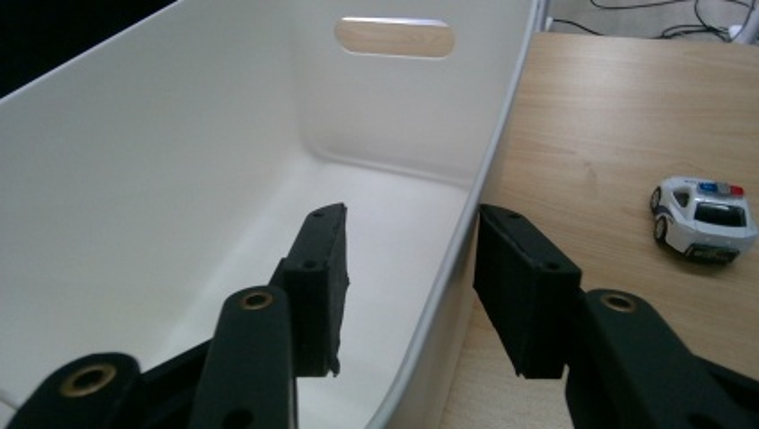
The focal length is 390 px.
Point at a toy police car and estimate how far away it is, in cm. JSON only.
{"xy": [704, 226], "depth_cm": 21.4}
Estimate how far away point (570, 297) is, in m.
0.074
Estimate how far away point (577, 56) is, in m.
0.408
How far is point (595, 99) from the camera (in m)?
0.353
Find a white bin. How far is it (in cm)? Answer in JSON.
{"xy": [122, 186], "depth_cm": 20.9}
